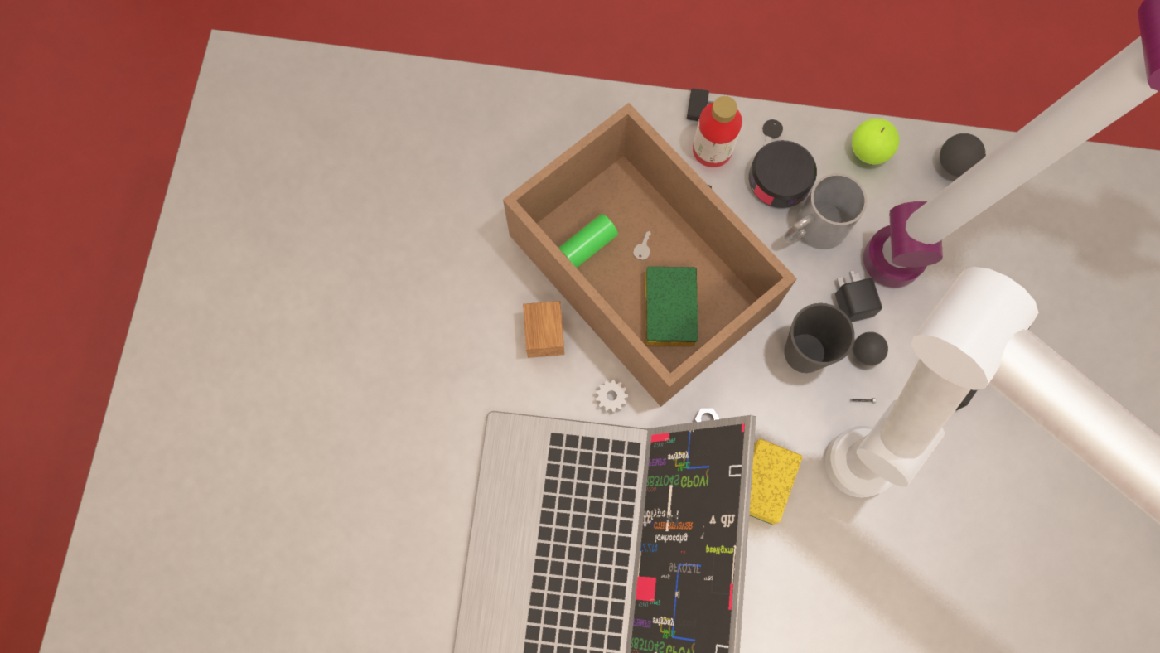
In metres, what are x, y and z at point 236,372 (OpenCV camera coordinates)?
(-0.434, 0.058, 1.236)

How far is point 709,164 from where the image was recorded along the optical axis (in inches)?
51.41

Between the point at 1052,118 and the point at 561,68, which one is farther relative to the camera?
the point at 561,68

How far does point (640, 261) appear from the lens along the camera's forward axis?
4.179ft

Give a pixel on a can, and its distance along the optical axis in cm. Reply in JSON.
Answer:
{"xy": [782, 173], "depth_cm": 127.3}

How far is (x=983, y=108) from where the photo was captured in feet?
7.303

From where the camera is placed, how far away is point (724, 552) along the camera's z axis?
1036mm

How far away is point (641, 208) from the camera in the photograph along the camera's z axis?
1.294 metres

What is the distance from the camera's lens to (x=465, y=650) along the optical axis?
1.134m

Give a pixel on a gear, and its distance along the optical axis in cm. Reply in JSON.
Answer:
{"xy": [608, 403], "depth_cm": 121.0}

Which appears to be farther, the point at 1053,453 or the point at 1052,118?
the point at 1053,453

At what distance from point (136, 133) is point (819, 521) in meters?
1.776

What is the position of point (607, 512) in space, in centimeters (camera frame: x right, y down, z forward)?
(3.3, 22.4, 117.7)

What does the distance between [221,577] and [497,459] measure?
356mm

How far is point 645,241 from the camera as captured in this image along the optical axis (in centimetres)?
127.9

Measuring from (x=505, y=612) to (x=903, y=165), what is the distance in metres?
0.778

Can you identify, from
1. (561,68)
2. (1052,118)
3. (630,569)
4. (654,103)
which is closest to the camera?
(1052,118)

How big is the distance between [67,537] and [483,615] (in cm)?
123.0

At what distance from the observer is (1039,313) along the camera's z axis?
1.259 m
